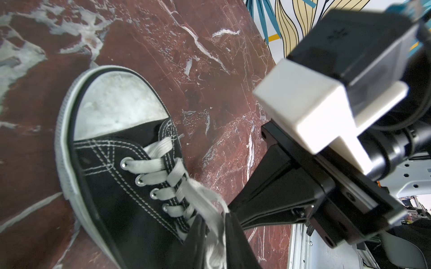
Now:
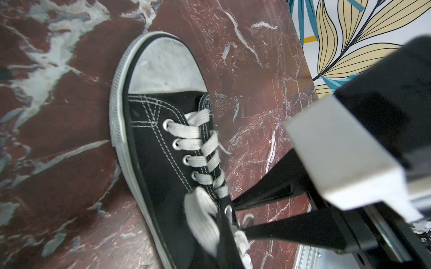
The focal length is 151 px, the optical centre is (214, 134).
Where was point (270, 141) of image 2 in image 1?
[247, 145]
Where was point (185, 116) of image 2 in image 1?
[144, 149]
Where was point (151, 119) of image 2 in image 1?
[105, 162]
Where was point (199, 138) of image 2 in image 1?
[162, 169]
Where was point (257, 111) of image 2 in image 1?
[230, 119]
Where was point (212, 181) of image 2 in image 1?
[182, 213]
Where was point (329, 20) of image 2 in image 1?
[288, 18]
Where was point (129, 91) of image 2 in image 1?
[75, 138]
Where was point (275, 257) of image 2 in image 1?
[268, 259]
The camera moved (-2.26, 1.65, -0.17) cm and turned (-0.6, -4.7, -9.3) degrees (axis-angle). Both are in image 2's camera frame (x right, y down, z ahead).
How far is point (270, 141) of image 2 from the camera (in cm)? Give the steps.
Same point in image 1: (247, 145)
Lens distortion: small
Without the rotation = (247, 145) rotated by (0.6, 4.7, 9.3) degrees = (258, 150)
Disparity in x = 258 - 270 = -12 px
Pixels from centre = 258 - 214 = 44 px
Depth = (focal length × move right - pixels from centre × move ahead) / disparity = (151 × (-2.26) - 44 × (-0.17)) / (-12) = (-341.26 - (-7.48)) / (-12) = -333.78 / (-12) = 27.8 cm
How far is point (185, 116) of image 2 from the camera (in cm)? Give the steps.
Same point in image 1: (144, 149)
Lens distortion: small
Without the rotation = (144, 149) rotated by (0.6, 4.7, 9.3) degrees = (157, 137)
Disparity in x = 157 - 185 = -28 px
Pixels from centre = 157 - 214 = -57 px
Depth = (focal length × move right - pixels from centre × move ahead) / disparity = (151 × (-2.26) - (-57) × (-0.17)) / (-28) = (-341.26 - 9.69) / (-28) = -350.95 / (-28) = 12.5 cm
